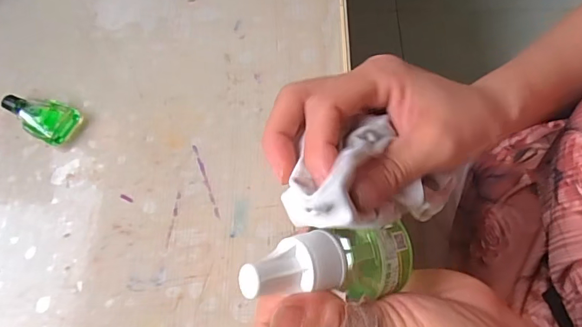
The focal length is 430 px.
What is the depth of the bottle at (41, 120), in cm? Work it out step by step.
Endpoints: (0, 101), (77, 132)
Real size ≈ 5.6 cm
Size in pixels = sqrt((77 - 0)^2 + (132 - 101)^2) = 83 px
Distance = focal length * real size / size in pixels = 430 * 5.6 / 83 = 29.0 cm
